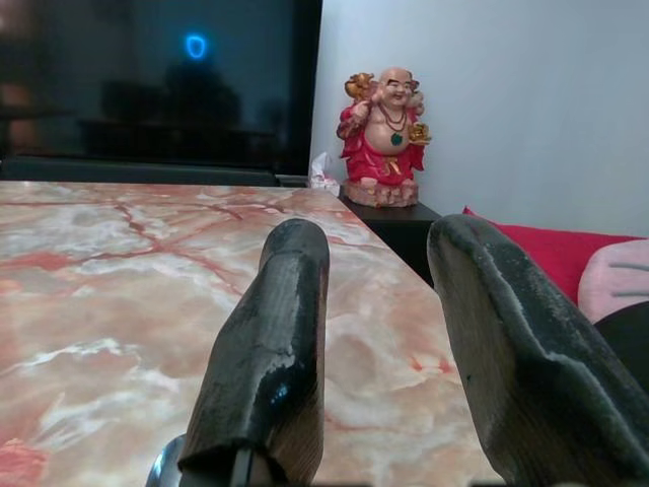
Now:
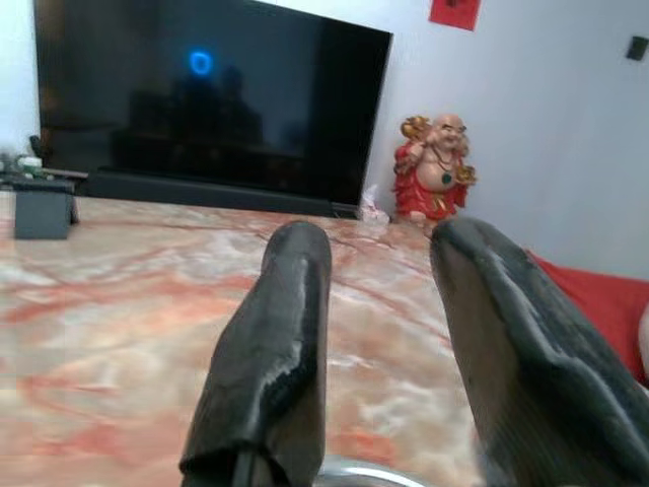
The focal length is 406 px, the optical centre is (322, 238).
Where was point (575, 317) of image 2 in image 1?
on the gripper
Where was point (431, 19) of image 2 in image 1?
out of view
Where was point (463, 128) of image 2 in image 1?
[414, 82]
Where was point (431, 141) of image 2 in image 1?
[377, 99]
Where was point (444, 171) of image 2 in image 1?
[394, 132]
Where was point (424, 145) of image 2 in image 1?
[369, 104]
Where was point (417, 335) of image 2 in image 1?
[225, 310]
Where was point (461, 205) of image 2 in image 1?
[420, 168]
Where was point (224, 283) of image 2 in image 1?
[16, 263]
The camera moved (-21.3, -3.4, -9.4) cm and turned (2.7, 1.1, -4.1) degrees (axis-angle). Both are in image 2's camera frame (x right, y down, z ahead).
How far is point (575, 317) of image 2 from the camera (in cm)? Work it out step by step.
Same point in image 1: it moves with the camera, so can't triangulate
Depth: about 6.5 cm
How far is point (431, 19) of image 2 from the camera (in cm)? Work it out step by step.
Same point in image 1: out of view, so can't triangulate
Depth: about 155.5 cm
